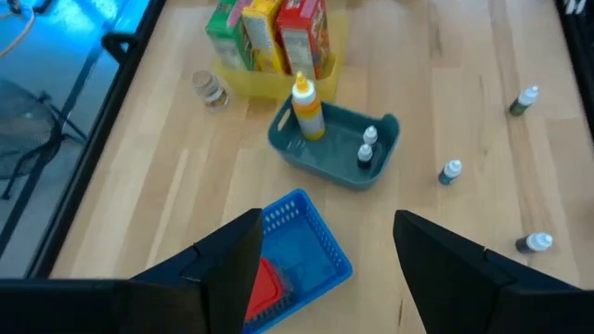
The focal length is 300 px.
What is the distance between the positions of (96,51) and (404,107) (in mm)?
2279

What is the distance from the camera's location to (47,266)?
424 millimetres

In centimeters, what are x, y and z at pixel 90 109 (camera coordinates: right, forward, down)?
(-124.7, 177.2, -35.8)

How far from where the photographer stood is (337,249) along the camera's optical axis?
1.053ft

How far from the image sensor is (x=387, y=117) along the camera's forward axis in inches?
14.82

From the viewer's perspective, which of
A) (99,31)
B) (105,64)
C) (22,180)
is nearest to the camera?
(22,180)

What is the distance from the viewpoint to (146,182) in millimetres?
462

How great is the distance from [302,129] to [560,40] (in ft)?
1.345

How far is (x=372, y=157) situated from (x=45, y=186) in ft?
6.048

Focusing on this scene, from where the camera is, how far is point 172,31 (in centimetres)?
59.5

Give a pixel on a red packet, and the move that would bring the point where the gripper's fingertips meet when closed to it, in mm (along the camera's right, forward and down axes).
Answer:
(262,289), offset (-46, 180, 97)

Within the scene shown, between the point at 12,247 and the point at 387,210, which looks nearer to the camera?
the point at 387,210

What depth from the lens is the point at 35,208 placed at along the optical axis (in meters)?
1.516

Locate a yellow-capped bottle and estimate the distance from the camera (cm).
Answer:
[308,108], 37.3 cm

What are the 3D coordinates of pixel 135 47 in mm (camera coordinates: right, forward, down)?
(-313, 569, -234)

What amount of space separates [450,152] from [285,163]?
22.7 cm

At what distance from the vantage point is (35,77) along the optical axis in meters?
1.966

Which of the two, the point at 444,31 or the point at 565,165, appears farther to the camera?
the point at 444,31

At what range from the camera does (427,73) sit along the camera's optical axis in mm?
457
